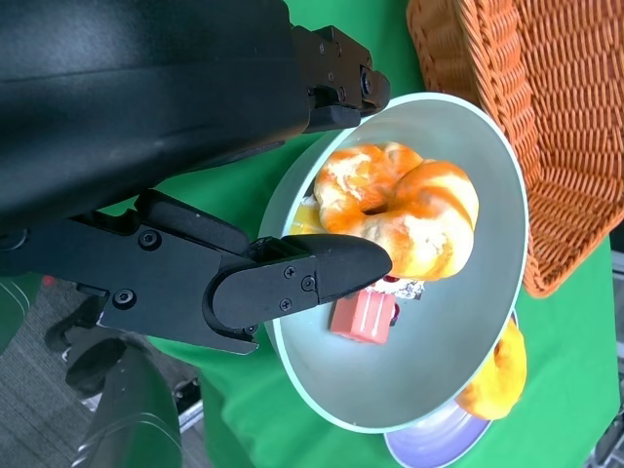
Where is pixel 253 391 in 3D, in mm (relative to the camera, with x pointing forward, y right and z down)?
(287, -49, 118)

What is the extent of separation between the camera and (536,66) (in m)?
0.37

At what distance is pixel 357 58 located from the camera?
143 millimetres

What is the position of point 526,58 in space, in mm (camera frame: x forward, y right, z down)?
(367, 202, -171)

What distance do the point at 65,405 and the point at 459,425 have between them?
868mm

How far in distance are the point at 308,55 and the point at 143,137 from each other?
0.07 metres

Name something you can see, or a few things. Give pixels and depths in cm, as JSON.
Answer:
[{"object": "basket", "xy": [546, 117], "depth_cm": 38.6}]

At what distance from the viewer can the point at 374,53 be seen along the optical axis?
291 mm

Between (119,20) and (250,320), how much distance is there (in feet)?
0.26

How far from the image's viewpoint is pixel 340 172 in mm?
208

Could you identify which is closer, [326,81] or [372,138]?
[326,81]

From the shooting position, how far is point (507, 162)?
0.26 meters

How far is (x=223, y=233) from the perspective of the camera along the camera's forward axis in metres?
0.11

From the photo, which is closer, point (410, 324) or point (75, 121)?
point (75, 121)

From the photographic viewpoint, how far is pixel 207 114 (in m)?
0.08

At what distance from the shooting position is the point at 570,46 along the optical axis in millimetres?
342

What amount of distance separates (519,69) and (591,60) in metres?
0.06

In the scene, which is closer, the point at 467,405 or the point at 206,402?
the point at 206,402
